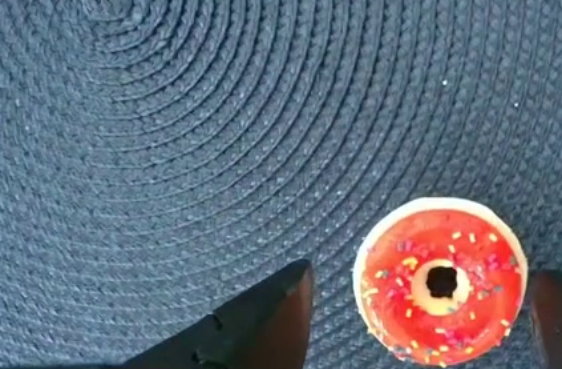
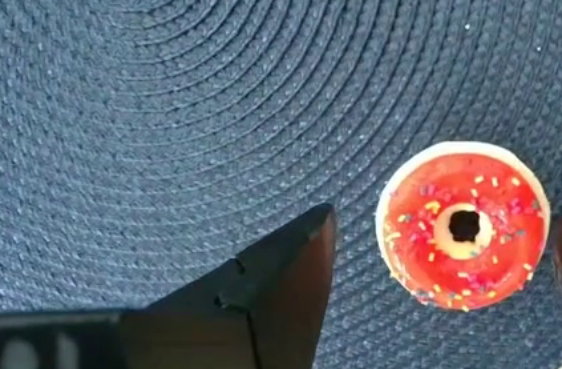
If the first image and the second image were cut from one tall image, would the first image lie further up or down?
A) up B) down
A
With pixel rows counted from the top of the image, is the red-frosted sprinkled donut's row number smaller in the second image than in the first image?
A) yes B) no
A
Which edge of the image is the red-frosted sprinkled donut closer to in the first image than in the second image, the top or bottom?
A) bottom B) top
A
